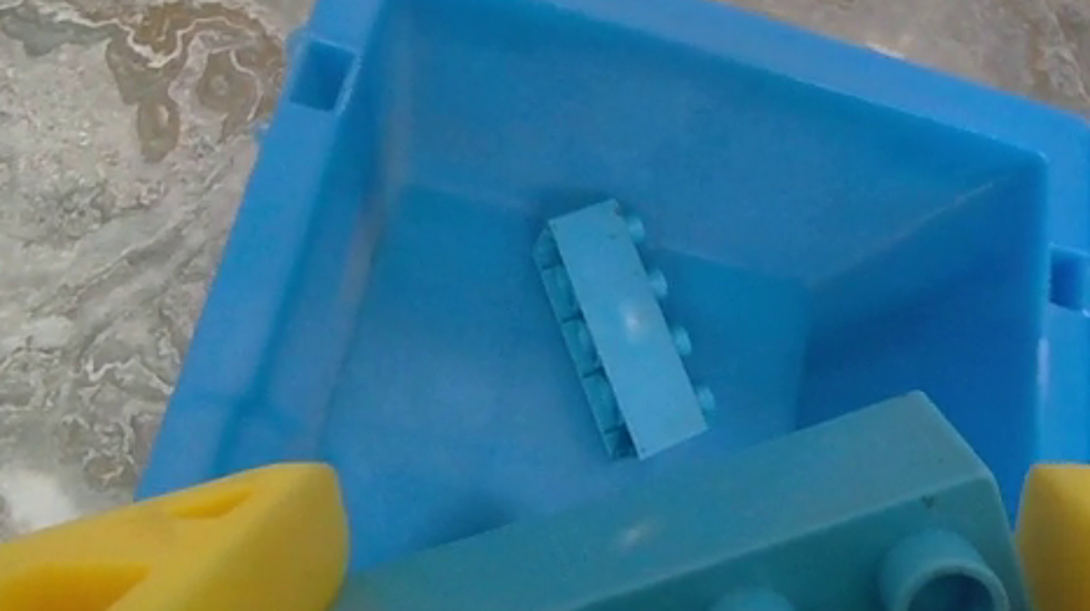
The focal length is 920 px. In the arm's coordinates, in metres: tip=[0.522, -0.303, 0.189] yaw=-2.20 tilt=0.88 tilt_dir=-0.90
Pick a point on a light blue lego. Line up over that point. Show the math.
Light blue lego: at (652, 572)
Where the gripper would land: (680, 516)
Error right in the image ≈ -0.008 m
Error up in the image ≈ -0.004 m
Image right, in the arm's axes = (cos(yaw), sin(yaw)) = (cos(-2.20), sin(-2.20)) = (-0.589, -0.808)
Image up, in the arm's axes = (-sin(yaw), cos(yaw)) = (0.808, -0.589)
Move = error right × image right + error up × image up = -0.008 × (-0.589, -0.808) + (-0.004) × (0.808, -0.589) = (0.001, 0.009) m
Goal = tip + move = (0.522, -0.303) + (0.001, 0.009) = (0.523, -0.294) m
Distance to move = √(0.001² + 0.009²) = 0.009 m
Lined up before moving (within 0.02 m)? 0.009 < 0.02, so yes
